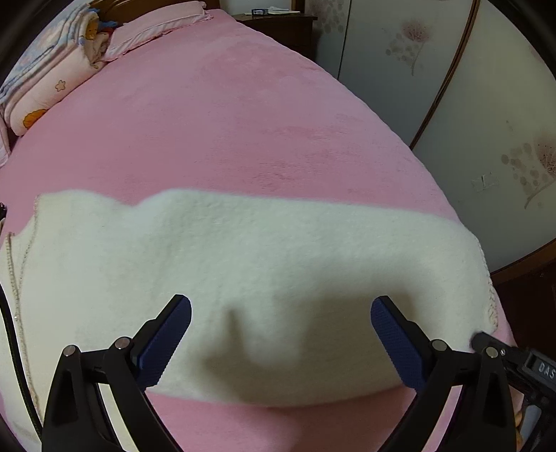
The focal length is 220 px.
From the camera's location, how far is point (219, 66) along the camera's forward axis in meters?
0.359

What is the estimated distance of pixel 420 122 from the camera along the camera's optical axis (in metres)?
0.777

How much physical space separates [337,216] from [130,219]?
194 mm

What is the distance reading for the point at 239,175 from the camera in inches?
8.28

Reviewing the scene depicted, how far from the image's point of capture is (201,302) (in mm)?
147

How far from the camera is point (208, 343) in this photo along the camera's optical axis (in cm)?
13.4

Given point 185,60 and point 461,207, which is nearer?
point 185,60

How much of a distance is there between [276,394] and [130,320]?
0.410 ft

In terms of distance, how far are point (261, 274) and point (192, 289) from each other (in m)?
0.053

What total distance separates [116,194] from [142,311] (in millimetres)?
149

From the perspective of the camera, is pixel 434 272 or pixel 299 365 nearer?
pixel 299 365

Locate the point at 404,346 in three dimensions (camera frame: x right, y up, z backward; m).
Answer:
(0.051, -0.048, -0.069)

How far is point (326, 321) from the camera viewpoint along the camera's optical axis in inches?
5.62

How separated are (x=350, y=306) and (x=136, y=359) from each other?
0.456 ft

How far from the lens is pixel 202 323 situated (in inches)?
5.51

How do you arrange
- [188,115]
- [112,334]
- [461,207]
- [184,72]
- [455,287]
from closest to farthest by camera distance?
[112,334], [455,287], [188,115], [184,72], [461,207]

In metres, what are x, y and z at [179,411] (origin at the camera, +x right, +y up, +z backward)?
(-0.074, -0.138, -0.109)

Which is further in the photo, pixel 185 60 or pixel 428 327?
pixel 185 60

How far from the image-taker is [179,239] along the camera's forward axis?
0.169 meters

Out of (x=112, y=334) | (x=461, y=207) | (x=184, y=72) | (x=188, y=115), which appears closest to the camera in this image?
(x=112, y=334)

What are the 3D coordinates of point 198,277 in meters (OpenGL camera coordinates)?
(-0.060, -0.038, -0.156)

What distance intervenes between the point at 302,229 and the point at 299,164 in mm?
77

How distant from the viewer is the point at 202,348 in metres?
0.132
